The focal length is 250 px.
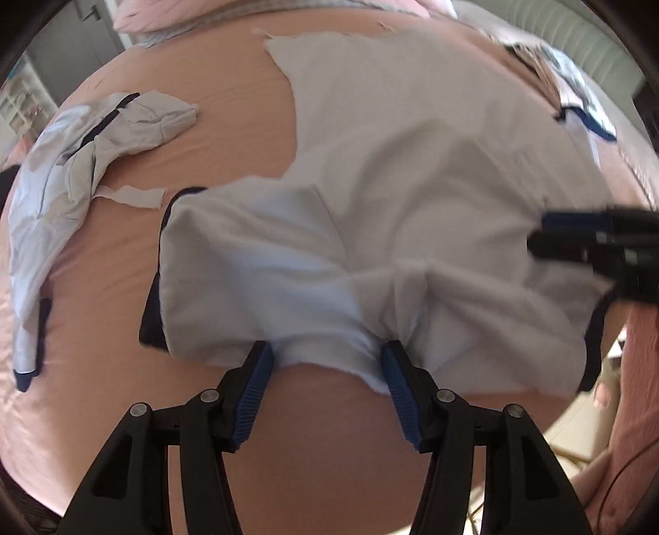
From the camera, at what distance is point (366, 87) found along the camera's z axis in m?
0.16

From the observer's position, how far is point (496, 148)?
136mm

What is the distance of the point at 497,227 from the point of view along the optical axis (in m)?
0.11

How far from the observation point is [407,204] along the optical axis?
109mm

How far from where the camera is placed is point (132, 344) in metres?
0.10

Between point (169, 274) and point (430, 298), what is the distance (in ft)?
0.34

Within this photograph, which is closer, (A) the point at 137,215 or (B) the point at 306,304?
(B) the point at 306,304

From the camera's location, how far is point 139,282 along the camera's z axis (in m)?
0.11

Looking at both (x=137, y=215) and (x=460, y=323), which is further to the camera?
(x=137, y=215)

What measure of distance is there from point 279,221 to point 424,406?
3.41 inches

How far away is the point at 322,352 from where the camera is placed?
0.316ft

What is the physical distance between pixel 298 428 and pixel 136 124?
268mm

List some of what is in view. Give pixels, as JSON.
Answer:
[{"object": "pink bed", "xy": [103, 329]}]

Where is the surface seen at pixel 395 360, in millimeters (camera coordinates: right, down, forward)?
(26, 29, 87)

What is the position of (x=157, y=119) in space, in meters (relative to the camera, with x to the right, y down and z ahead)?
(-0.147, -0.143, 0.153)

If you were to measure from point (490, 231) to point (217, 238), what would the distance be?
12.7cm

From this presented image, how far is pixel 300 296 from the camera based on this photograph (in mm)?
97

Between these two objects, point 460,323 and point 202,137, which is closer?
point 460,323
